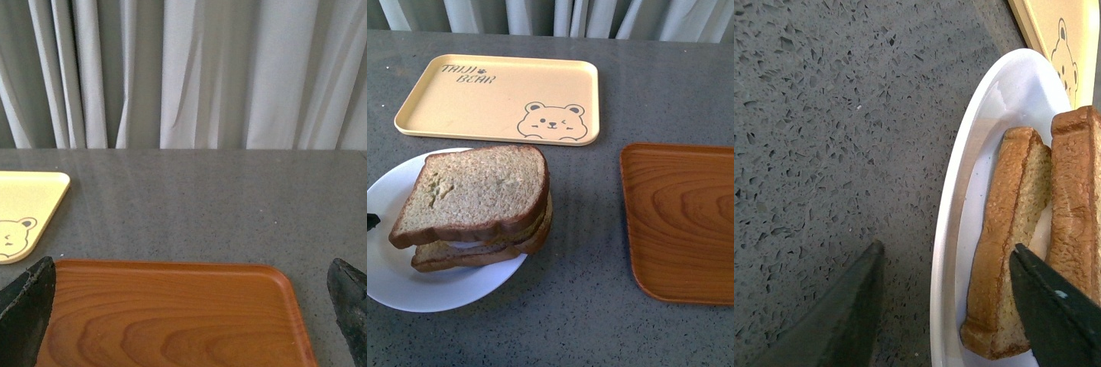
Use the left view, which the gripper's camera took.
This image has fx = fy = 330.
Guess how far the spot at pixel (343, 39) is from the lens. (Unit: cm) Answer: 56.7
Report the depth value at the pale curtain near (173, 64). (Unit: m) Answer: 0.601
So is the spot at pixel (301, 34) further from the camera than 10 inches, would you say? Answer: yes
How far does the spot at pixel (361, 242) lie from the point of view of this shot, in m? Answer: 0.465
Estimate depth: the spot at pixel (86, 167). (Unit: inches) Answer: 24.8
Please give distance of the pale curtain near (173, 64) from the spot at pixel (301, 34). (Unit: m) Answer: 0.220
